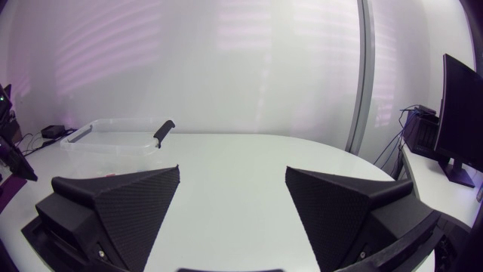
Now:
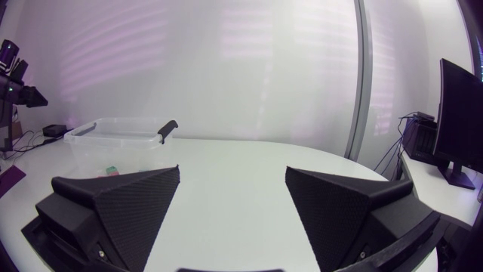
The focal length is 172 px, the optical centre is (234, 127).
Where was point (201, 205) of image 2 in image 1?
[201, 205]
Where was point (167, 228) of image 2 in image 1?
[168, 231]
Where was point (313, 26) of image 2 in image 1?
[313, 17]
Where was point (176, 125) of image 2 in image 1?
[173, 125]
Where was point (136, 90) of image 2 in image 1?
[133, 86]
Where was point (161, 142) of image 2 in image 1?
[158, 146]
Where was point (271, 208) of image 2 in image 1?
[271, 207]
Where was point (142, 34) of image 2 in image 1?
[136, 29]
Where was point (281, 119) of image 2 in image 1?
[281, 111]
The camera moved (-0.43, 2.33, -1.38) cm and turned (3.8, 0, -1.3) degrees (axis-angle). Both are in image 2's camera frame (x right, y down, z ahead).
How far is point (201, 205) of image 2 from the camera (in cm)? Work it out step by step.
Match in image 1: (201, 205)
Lens distortion: too large to triangulate
Depth: about 37.7 cm
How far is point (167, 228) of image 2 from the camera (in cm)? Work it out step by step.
Match in image 1: (168, 231)
Lens distortion: too large to triangulate
Depth: about 29.1 cm
